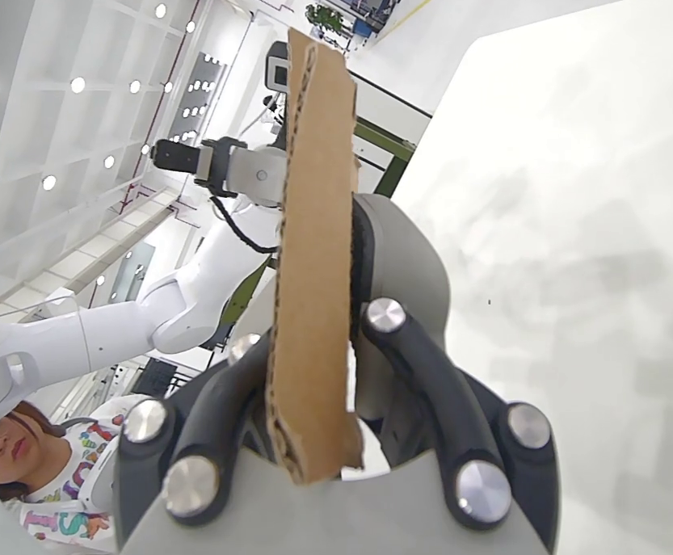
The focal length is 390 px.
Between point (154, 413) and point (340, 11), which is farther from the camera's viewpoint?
point (340, 11)

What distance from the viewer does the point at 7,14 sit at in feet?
11.640

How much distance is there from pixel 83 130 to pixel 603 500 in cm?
641.6

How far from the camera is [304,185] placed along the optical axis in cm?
8.0

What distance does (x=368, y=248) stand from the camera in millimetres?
99

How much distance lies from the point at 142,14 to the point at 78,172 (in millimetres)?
2398

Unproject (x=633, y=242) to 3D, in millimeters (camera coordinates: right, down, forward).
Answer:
(183, -20, 220)

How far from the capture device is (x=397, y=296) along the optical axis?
0.320 feet

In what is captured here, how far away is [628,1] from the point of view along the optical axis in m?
0.264

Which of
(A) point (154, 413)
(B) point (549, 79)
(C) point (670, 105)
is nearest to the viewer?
(A) point (154, 413)

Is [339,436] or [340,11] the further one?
[340,11]

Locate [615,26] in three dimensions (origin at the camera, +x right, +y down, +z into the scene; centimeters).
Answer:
(23.8, -21.1, 27.3)

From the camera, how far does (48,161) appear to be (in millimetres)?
4753

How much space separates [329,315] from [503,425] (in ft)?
0.125

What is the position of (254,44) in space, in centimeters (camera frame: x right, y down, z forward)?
(-129.2, -359.8, 548.1)

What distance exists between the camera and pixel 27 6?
352.9 cm

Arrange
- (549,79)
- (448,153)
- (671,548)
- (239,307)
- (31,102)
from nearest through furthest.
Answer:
1. (671,548)
2. (549,79)
3. (448,153)
4. (239,307)
5. (31,102)

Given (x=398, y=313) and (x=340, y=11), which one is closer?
(x=398, y=313)

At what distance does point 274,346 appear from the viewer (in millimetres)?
75

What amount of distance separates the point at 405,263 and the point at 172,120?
711.7 cm

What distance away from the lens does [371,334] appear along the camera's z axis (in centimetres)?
8.4

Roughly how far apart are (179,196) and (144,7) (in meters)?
2.782
